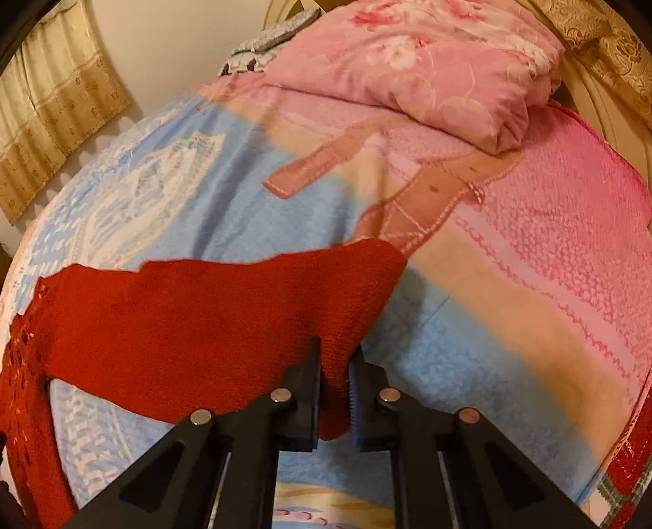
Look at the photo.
Prompt: Camera-to-folded pink quilt located at <421, 62> range? Reply in plain English.
Response: I'd say 221 millimetres.

Prompt: Distance from camera to pixel <361, 73>: does it exceed 200 millimetres? True or false?
Response: True.

Prompt: How far off is pixel <423, 306> from whoever took this picture? Reply in plain English.
Response: Somewhere near 138 millimetres.

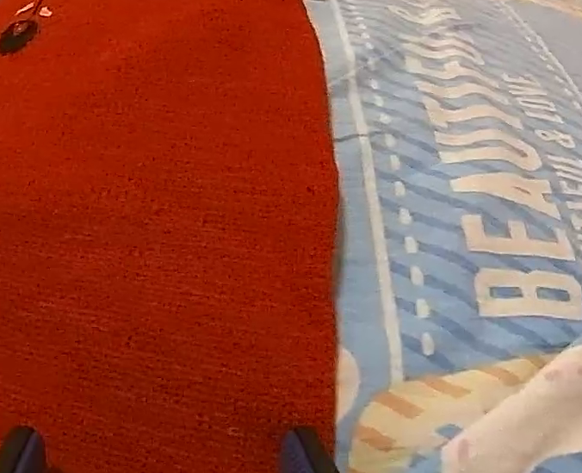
Prompt: Camera-to-pixel <445, 445> range? Reply in plain English.
Response: I'd say 125 millimetres.

Prompt: Distance from camera to pixel <285, 133>: does it exceed 140 millimetres? True or false?
Response: True.

Prompt: How far off is pixel <238, 192> from whoever took this picture? Reply in plain English.
Response: Somewhere near 158 millimetres.

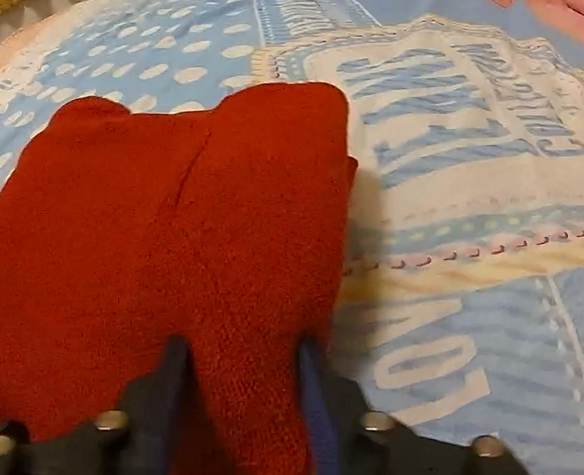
Prompt: Camera-to-pixel <147, 101> range? Reply in plain English.
Response: I'd say 309 millimetres.

Prompt: Distance from camera to the red garment located at <162, 206>: does it exceed 200 millimetres? True or false?
Response: False.

Prompt: How far off is pixel <432, 268> from whoever took this picture? Reply in plain English.
Response: Somewhere near 172 millimetres.

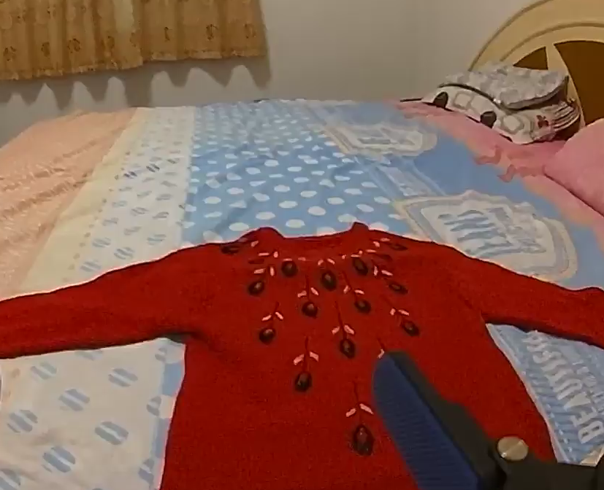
Prompt: Camera-to-pixel <242, 121> range? Reply in plain English.
Response: I'd say 1309 millimetres.

Prompt: Distance from camera to the bed located at <94, 197>: does it exceed 1000 millimetres? True or false?
Response: False.

Prompt: How far off is pixel <474, 195> from whoever took this picture? Reply in plain English.
Response: Somewhere near 848 millimetres.

